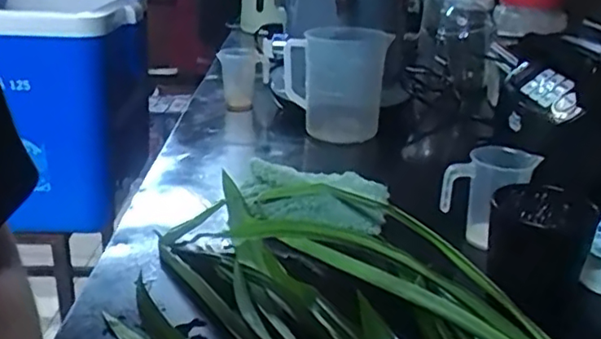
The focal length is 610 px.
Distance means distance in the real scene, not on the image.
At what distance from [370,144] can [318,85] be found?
10.8 centimetres

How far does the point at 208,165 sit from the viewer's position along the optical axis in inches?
28.74

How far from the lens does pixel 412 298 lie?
446 mm

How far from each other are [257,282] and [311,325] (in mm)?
64

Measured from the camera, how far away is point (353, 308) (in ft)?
1.54

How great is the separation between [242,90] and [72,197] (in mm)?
560

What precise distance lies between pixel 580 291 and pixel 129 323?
0.36m

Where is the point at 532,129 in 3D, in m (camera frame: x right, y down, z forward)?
(0.287, -0.050, 0.760)

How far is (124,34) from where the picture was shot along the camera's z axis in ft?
4.53

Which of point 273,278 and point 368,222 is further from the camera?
point 368,222

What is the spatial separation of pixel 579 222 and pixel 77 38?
3.577 ft

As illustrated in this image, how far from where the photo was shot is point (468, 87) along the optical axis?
42.61 inches

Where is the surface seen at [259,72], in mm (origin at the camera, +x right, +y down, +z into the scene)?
(-64, -151, 958)

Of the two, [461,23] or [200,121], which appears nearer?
[200,121]

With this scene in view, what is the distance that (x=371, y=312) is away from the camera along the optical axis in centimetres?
46.7

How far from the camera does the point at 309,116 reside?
824mm

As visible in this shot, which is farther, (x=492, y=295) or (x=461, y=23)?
(x=461, y=23)

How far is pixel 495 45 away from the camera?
940 mm

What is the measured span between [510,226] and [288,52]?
44.4cm

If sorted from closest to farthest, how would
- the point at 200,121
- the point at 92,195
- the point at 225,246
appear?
the point at 225,246 → the point at 200,121 → the point at 92,195

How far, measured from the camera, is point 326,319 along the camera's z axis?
44.4 cm

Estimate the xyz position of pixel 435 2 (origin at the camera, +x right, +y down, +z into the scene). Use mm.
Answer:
(281, -347, 1277)

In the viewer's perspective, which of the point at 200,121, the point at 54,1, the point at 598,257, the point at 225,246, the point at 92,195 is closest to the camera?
the point at 598,257
